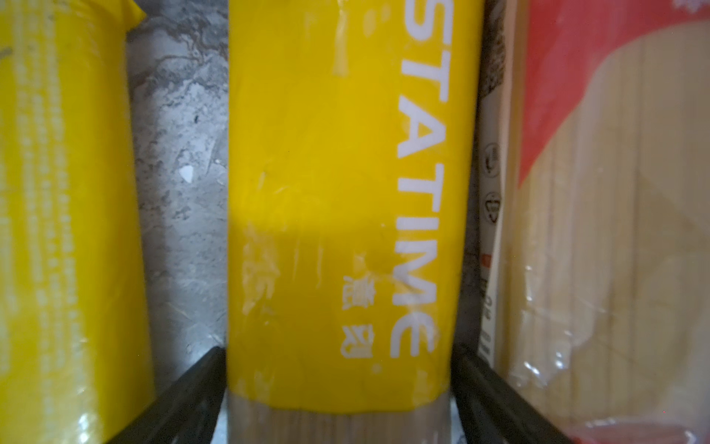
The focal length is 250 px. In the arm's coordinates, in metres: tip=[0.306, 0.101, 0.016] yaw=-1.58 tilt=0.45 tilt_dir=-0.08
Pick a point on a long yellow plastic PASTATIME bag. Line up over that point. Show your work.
Long yellow plastic PASTATIME bag: at (75, 346)
Spot straight below the gripper: (334, 359)
Gap right in the image ≈ -0.074 m
Gap up in the image ≈ 0.017 m
Image right, in the arm's axes = (cos(yaw), sin(yaw)) = (cos(-1.58), sin(-1.58)) = (-0.009, -1.000)
Image up, in the arm's axes = (-sin(yaw), cos(yaw)) = (1.000, -0.009)
Move = gap right * image right + gap up * image up = -0.074 * (-0.009, -1.000) + 0.017 * (1.000, -0.009) = (0.018, 0.074) m
Target = tip + move = (0.306, 0.101) + (0.018, 0.074) = (0.324, 0.175) m
Length of the move = sqrt(0.018^2 + 0.074^2) = 0.076 m
Lined up before moving (within 0.02 m)? 0.076 >= 0.02, so no
